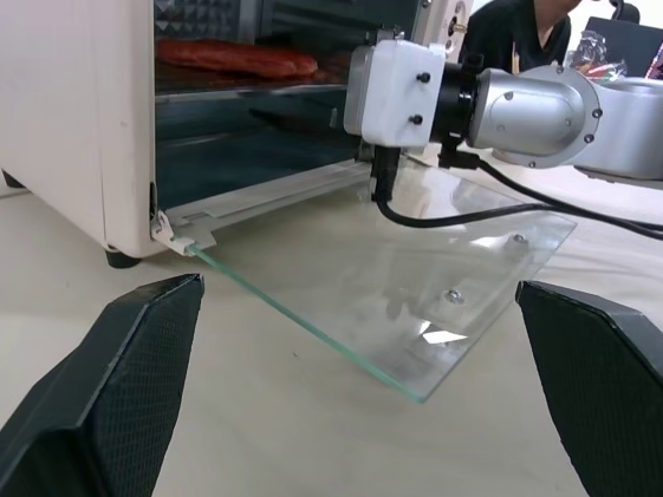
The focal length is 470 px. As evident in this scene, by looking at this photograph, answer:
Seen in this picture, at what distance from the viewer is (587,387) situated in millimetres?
75

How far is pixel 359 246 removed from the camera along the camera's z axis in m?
0.34

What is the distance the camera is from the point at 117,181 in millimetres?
216

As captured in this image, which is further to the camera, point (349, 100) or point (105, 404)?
point (349, 100)

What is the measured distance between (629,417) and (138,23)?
19.6cm

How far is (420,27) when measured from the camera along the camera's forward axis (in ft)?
1.20

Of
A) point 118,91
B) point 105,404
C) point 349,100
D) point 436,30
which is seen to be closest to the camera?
point 105,404

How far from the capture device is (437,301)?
293 mm

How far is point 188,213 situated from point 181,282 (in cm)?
15.4

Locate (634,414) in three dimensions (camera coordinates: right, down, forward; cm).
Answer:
(4.3, 2.4, 6.5)

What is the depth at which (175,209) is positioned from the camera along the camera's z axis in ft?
0.76

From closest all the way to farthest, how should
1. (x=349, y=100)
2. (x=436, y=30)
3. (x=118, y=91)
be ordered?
1. (x=118, y=91)
2. (x=349, y=100)
3. (x=436, y=30)

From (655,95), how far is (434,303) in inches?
6.55

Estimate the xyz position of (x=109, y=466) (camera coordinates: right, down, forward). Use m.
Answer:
(-0.029, 0.029, 0.060)

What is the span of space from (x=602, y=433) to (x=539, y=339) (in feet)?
0.08

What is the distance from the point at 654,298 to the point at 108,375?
387 mm

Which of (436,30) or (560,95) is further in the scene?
(436,30)

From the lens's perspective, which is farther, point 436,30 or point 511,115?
point 436,30

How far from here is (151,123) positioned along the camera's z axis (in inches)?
8.04

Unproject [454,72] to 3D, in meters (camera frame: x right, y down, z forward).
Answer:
(0.068, -0.098, 0.261)

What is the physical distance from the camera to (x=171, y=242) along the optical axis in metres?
0.23

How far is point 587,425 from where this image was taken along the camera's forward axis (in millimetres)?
74

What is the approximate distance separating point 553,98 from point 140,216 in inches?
8.87
